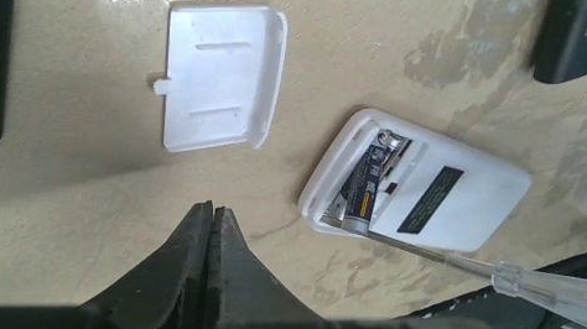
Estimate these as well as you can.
[request] Would cropping away the left half of this picture keep the white remote in view?
[reply] yes
[request] To push the white remote off the nearer of the photo's left and right edges, which side of it do I poke, right or left?
[reply] left
